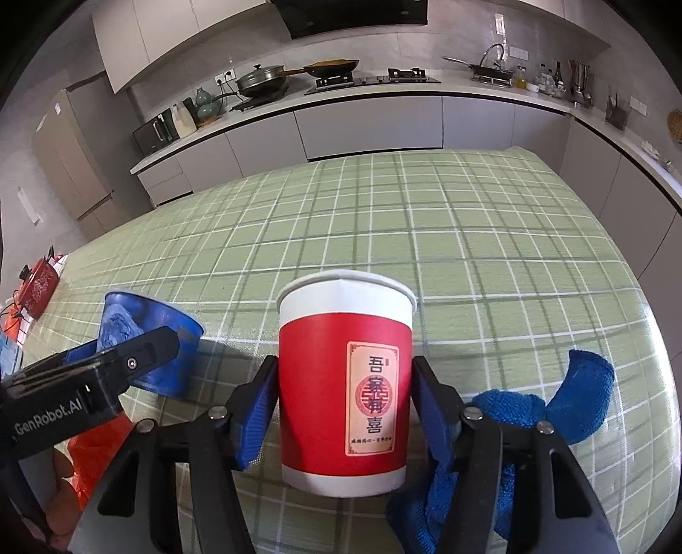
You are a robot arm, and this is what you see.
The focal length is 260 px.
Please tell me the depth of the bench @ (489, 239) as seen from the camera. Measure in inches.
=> ~7.2 inches
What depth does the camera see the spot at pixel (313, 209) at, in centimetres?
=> ~24.2 centimetres
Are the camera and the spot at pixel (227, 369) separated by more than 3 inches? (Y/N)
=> Y
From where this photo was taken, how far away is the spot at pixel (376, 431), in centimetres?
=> ~8.2 centimetres
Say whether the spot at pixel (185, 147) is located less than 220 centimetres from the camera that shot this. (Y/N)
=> Y
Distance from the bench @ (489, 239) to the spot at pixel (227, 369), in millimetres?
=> ~216 millimetres
